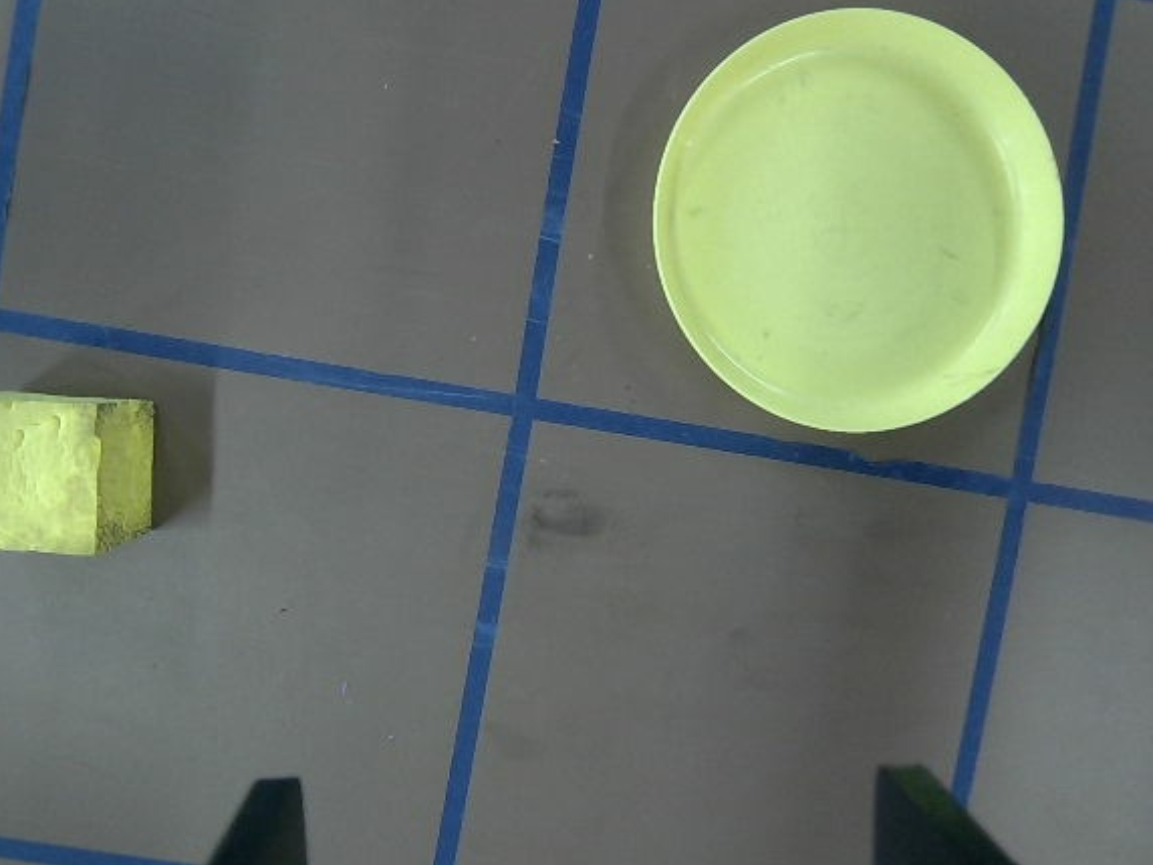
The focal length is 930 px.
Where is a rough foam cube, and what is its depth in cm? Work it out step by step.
Location: (49, 474)
Edges: (42, 550), (49, 395)
Span in pixels = √((49 − 42)² + (550 − 395)²) = 155 px
True span ≈ 6.0 cm
Distance = focal length × true span / span in pixels = 930 × 6.0 / 155 = 36.0 cm
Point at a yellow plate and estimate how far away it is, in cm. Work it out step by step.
Location: (859, 202)
Edges: (857, 11), (857, 430)
Span in pixels = 430 − 11 = 419 px
True span ≈ 18.3 cm
Distance = focal length × true span / span in pixels = 930 × 18.3 / 419 = 40.6 cm
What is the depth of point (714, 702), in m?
0.437
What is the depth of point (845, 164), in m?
0.423
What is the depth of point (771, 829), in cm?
44.2
